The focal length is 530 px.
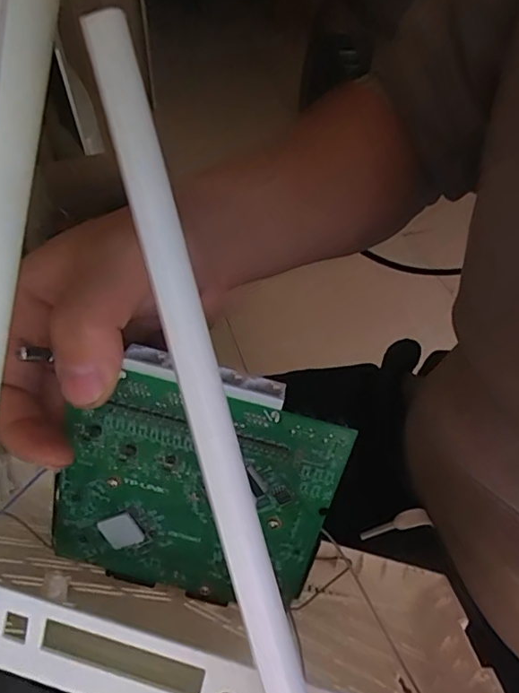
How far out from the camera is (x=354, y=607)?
0.867ft

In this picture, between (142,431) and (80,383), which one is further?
(142,431)

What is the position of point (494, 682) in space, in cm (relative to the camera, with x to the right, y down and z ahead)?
(8.8, 12.6, 19.2)

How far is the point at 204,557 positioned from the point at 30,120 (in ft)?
0.567

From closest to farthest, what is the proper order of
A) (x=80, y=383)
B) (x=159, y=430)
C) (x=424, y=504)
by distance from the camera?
(x=80, y=383)
(x=159, y=430)
(x=424, y=504)

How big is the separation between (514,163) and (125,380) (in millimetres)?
207

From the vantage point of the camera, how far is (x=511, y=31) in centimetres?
24.7

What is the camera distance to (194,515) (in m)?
0.206

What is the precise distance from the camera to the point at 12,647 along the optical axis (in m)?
0.180

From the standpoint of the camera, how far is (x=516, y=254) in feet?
0.821

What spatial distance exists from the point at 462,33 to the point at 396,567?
27.0cm

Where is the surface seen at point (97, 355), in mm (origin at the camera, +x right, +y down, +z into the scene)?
(-52, 3, 170)

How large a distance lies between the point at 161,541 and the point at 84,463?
0.046 meters

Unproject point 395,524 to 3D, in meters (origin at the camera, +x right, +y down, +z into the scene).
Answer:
(0.082, 0.108, 0.314)

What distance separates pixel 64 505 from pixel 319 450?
0.107 m

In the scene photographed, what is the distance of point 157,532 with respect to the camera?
0.693ft

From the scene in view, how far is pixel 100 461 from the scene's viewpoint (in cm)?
20.0

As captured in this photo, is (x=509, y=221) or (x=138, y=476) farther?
(x=509, y=221)

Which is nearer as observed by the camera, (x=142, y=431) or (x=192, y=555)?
(x=142, y=431)

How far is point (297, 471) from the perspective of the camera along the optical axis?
193 millimetres

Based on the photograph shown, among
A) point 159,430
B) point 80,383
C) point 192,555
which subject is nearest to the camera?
point 80,383

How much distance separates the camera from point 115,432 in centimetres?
19.4

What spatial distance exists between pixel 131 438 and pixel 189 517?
1.62 inches
